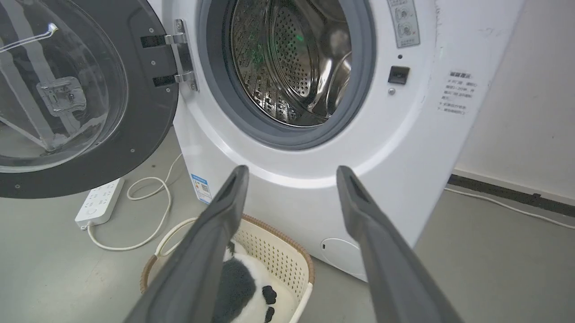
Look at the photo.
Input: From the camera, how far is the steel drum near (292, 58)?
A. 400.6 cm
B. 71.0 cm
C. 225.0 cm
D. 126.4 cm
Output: B
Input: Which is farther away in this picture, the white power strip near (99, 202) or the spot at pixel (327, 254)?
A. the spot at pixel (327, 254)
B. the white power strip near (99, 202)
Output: B
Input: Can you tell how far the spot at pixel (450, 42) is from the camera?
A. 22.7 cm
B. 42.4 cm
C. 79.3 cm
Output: A
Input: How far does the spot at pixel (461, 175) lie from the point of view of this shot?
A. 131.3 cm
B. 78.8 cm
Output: B
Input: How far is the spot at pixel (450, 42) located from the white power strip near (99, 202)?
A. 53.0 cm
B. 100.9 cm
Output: B
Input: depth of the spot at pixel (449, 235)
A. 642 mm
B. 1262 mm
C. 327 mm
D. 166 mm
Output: A
